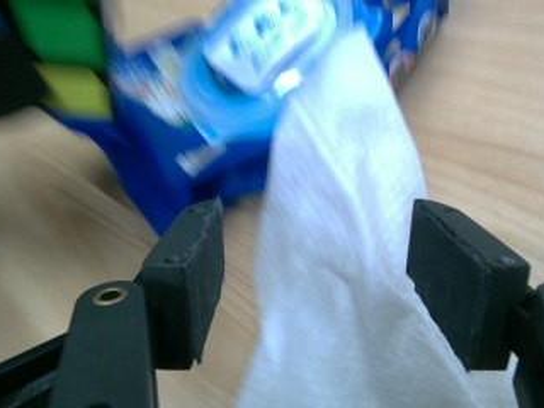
the white wipe @ x=347, y=255 depth estimate: 0.126 metres
the spot at pixel x=50, y=90 depth estimate: 0.094 metres
the spot at pixel x=77, y=284 depth estimate: 0.177 metres
